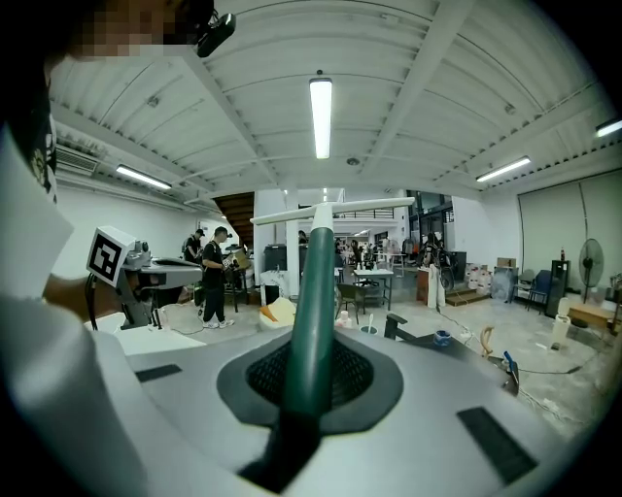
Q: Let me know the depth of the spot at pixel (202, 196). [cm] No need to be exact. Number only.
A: 318
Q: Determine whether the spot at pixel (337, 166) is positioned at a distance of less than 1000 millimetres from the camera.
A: No
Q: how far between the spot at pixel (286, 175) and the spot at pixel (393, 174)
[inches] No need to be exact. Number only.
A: 96
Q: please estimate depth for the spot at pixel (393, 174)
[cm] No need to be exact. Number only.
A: 288
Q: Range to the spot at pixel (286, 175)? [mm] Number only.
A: 3020
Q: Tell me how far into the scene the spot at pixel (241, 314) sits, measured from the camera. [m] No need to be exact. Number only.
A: 2.62
